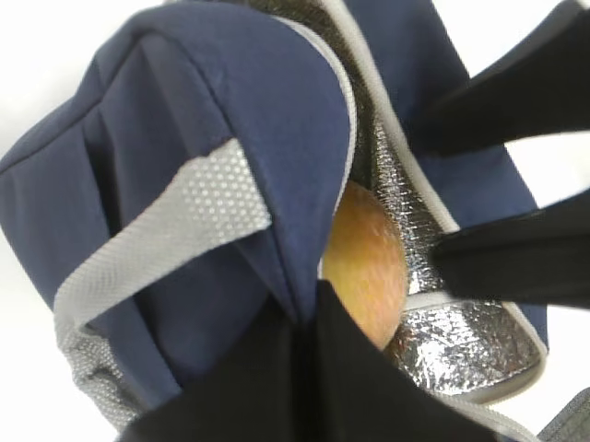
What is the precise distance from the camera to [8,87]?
11.97 inches

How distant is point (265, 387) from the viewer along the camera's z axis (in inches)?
2.72

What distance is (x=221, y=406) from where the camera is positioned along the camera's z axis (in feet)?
0.206

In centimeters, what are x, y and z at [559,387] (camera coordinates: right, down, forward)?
(20.8, 14.3, 36.0)

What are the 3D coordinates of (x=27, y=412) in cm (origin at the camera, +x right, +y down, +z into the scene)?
(-15.7, 12.1, 26.9)

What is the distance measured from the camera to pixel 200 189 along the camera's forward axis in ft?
0.299

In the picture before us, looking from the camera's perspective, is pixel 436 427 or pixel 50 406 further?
pixel 50 406

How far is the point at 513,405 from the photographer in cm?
34.8

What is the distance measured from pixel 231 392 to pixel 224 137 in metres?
0.047

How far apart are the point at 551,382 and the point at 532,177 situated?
169 millimetres

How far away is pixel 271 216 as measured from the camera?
0.305ft

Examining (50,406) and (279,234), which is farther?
(50,406)

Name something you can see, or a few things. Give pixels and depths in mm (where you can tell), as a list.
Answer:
- bread (364, 262)
- woven grey handle (184, 216): 94 mm

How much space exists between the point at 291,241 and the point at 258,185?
1.4 cm

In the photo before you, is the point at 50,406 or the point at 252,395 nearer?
the point at 252,395

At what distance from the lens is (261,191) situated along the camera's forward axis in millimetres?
92

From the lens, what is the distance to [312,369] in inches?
3.68
